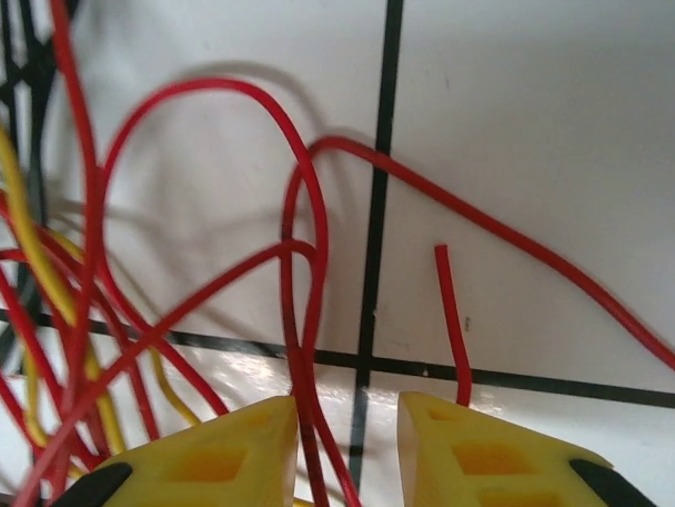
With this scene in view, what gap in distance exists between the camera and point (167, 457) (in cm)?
6.7

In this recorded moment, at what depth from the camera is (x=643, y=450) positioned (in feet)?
0.357

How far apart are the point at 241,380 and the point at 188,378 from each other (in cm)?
1.5

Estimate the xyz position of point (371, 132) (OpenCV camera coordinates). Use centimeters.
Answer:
(0.8, -2.9, 10.5)

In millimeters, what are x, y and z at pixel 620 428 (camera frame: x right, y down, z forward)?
(71, 44, 109)

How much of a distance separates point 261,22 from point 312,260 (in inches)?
2.29

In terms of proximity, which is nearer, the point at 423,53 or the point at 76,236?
the point at 423,53

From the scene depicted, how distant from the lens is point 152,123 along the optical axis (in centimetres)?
11.2

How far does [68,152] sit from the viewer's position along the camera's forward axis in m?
0.117

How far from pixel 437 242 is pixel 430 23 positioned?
0.050m

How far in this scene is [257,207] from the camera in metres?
0.112

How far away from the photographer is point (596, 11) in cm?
9.4

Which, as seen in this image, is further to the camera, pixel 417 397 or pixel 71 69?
pixel 71 69

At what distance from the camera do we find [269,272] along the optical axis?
11.5 cm

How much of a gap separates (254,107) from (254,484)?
0.273ft

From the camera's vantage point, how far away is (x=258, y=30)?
104 mm

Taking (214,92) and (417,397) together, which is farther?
(214,92)

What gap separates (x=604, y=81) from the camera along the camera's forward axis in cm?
9.6

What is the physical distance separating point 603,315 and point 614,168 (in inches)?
1.36

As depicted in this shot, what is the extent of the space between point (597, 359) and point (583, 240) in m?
0.030

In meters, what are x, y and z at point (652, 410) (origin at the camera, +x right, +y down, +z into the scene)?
(0.077, 0.039, 0.107)
